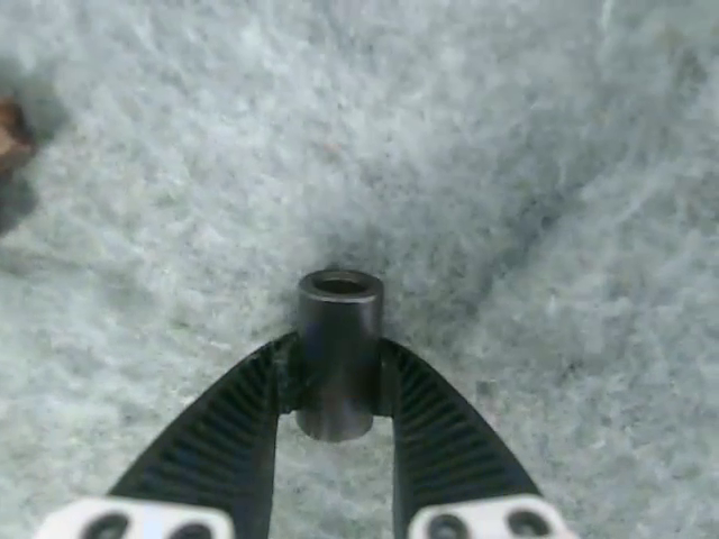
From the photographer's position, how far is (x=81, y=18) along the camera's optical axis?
0.322ft

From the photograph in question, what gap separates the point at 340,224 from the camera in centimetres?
11.1

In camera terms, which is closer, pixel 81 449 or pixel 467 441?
pixel 467 441

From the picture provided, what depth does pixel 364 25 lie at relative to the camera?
0.098m

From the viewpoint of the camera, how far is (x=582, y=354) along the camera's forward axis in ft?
0.397

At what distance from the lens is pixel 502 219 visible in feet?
0.363

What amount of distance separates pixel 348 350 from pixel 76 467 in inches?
3.29

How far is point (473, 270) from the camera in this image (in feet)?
0.375

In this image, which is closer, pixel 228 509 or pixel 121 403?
pixel 228 509

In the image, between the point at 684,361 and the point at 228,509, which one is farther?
the point at 684,361

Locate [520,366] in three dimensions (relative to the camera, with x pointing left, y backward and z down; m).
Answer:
(-0.040, -0.122, 0.024)

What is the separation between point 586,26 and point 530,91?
0.015 m

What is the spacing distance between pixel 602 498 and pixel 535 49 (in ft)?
0.372

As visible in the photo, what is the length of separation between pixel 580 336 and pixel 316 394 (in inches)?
2.47

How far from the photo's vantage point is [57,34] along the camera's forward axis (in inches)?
3.90

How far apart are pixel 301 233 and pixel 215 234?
19 mm

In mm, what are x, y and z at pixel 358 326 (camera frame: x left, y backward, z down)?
(-1, -103, 12)

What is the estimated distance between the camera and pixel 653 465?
13.1 centimetres

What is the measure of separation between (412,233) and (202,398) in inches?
2.16

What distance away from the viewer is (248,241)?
0.370 ft

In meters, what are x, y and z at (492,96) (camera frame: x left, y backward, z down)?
(-0.028, -0.102, -0.034)
